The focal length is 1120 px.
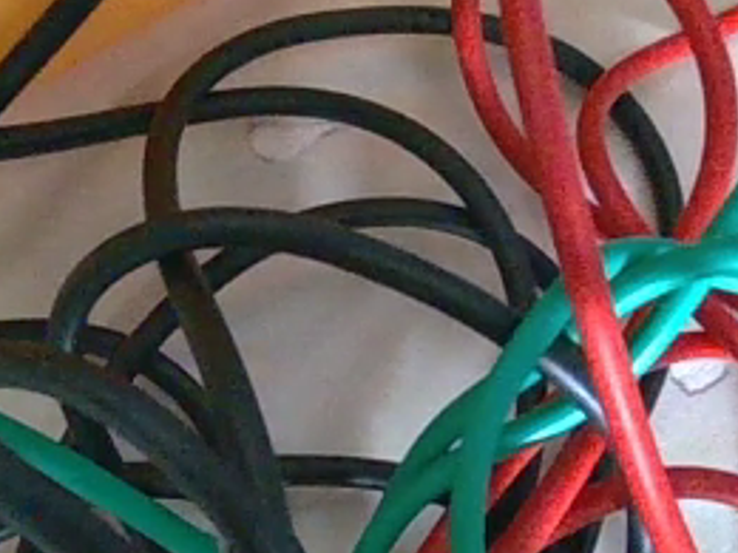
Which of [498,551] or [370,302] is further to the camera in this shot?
[370,302]

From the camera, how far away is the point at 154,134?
116mm

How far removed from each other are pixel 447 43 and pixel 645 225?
0.03 m

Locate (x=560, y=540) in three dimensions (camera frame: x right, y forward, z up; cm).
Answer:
(2.0, 11.3, -2.7)

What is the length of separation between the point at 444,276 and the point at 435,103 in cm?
4.2

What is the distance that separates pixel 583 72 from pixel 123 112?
5.6cm

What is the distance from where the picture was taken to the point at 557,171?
0.289 ft

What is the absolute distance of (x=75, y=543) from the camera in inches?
2.30

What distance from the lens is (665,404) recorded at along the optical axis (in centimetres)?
13.0

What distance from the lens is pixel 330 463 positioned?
0.12 meters

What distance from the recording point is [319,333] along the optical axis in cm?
12.5

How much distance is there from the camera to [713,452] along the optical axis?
0.13 metres

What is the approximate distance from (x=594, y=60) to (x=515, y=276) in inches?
1.49

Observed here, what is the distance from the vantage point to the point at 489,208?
0.12 m

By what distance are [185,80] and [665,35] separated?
64 mm

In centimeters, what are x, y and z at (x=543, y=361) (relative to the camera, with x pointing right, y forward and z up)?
(1.5, 9.8, -0.8)

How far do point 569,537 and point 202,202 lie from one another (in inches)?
2.16

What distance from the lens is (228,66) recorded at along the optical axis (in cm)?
12.8

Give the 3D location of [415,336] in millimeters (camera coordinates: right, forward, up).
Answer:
(5, 127, -7)
